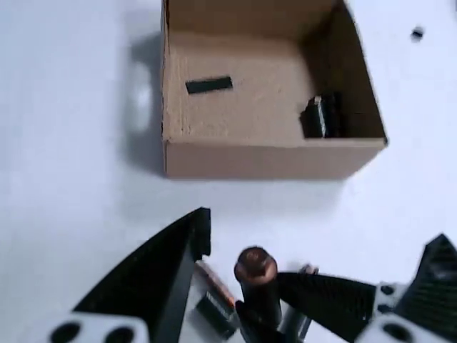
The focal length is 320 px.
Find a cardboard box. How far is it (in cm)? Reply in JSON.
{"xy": [286, 51], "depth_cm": 40.6}
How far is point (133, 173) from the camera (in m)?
0.30
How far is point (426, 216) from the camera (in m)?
0.34
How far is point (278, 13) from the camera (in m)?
0.37
